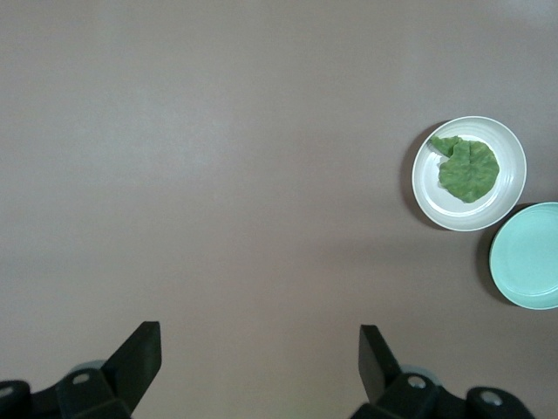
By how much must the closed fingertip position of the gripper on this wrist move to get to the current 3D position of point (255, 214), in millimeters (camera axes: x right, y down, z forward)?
(-38, -60, 447)

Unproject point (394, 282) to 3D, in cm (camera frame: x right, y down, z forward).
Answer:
(21.1, 12.9, 63.1)

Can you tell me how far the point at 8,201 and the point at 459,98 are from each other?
824 mm

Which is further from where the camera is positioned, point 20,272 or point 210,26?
point 20,272

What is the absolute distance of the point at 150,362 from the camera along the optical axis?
0.141 metres

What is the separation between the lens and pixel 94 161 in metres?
0.596

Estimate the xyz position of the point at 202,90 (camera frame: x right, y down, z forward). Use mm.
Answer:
(-136, -211, 580)

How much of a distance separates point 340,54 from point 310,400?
64.7cm

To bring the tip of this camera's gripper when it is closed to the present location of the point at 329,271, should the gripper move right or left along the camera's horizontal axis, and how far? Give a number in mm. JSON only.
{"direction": "right", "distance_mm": 98}

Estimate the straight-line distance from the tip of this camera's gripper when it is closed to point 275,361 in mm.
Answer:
536

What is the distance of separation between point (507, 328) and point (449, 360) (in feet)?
0.417

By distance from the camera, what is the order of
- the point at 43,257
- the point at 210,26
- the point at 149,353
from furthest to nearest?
1. the point at 43,257
2. the point at 210,26
3. the point at 149,353

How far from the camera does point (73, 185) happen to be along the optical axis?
601mm

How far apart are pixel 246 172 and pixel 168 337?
34.8cm

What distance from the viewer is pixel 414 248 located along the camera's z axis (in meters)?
0.622

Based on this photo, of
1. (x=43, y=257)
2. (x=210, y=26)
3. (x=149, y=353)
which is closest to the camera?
(x=149, y=353)

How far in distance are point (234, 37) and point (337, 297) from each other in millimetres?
494

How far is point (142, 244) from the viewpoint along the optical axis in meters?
0.618

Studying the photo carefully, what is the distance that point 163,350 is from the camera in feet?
2.122

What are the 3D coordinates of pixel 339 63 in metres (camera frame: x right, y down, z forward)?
(0.099, -0.256, 0.575)

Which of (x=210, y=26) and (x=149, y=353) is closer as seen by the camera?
(x=149, y=353)

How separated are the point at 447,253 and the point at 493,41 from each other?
375mm

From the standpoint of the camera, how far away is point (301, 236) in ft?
2.024

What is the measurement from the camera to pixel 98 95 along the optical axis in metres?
0.580

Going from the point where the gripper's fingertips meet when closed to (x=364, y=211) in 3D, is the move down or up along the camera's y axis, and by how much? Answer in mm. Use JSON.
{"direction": "up", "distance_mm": 65}

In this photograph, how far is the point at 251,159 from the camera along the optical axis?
1.959ft

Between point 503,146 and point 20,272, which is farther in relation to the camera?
point 20,272
